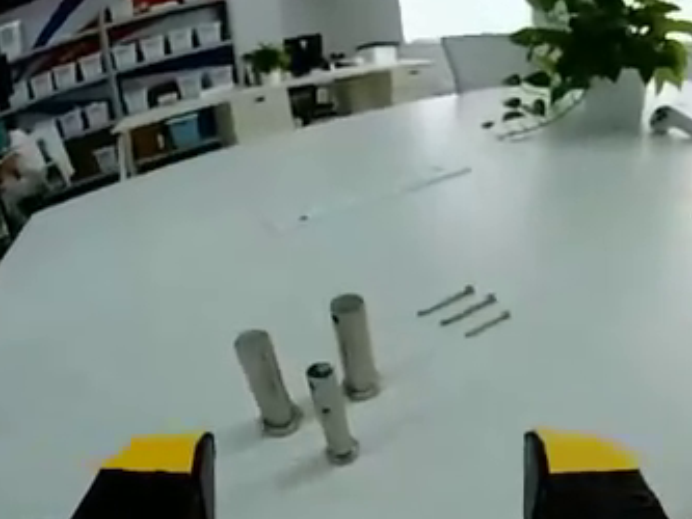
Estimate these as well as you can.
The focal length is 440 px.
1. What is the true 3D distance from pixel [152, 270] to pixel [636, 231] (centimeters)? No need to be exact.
52
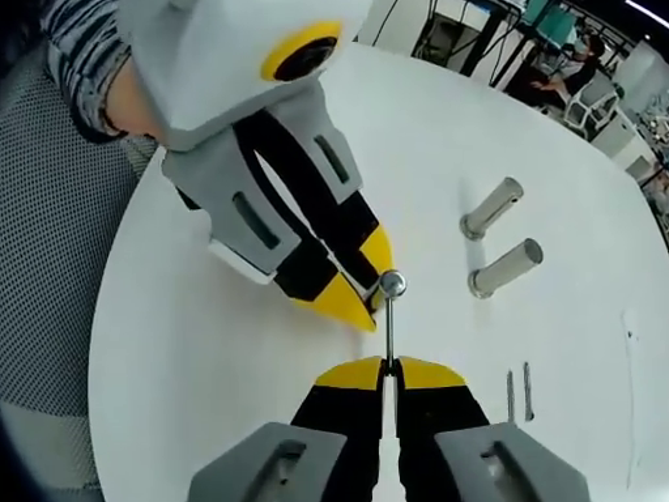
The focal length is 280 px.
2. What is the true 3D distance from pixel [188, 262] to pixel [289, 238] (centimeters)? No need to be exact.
10
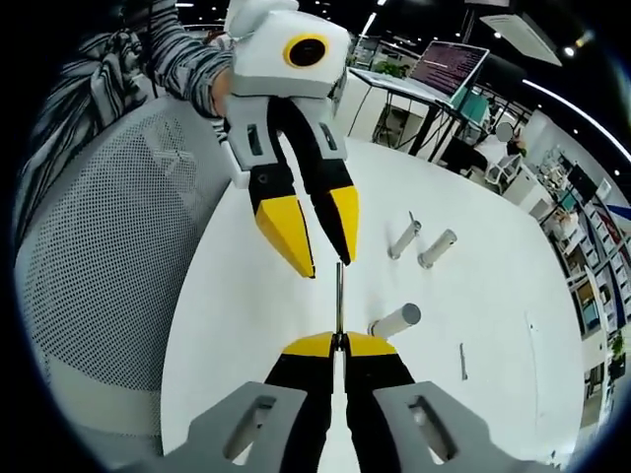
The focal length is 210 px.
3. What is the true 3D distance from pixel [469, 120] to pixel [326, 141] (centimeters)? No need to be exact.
174
